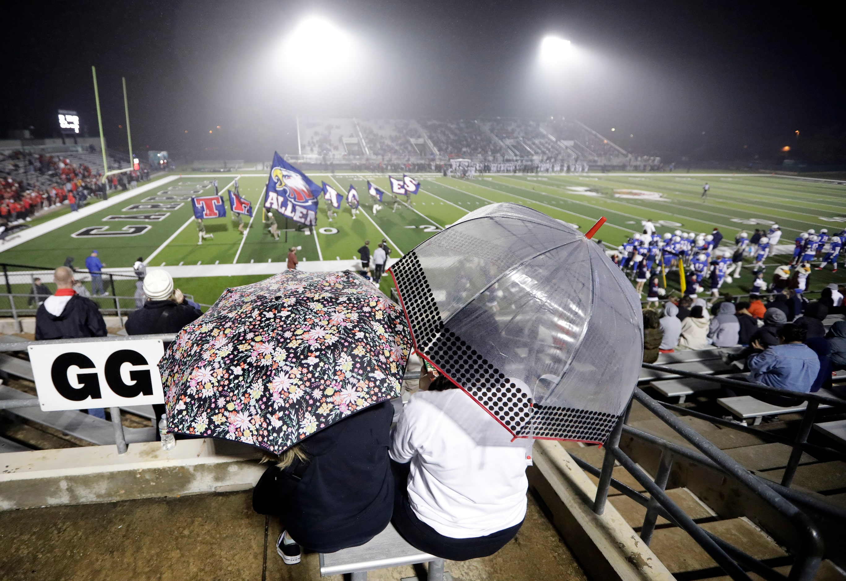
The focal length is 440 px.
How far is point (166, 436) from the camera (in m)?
2.609
